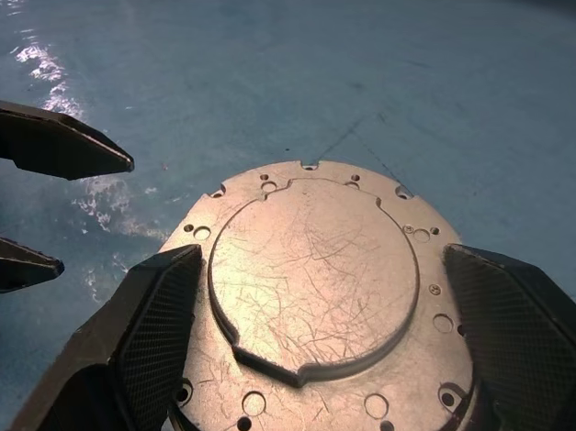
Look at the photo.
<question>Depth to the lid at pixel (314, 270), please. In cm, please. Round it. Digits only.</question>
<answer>10</answer>
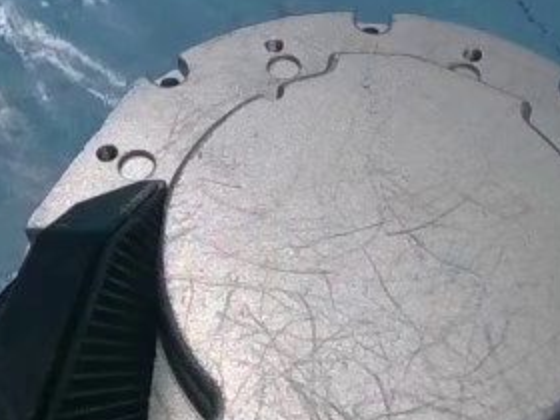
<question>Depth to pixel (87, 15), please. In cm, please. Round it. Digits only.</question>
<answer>17</answer>
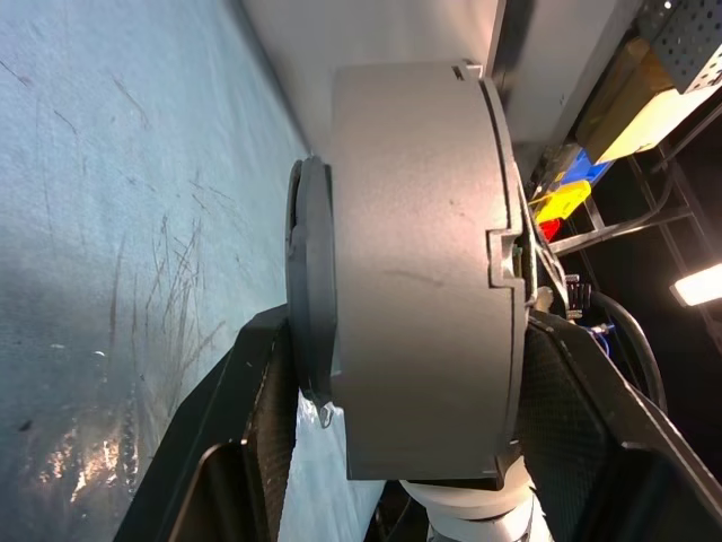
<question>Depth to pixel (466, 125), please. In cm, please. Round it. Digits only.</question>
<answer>8</answer>
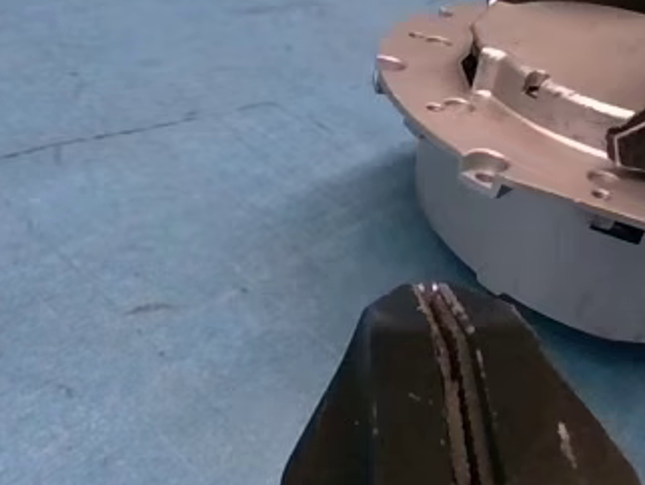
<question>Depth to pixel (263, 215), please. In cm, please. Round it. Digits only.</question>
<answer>17</answer>
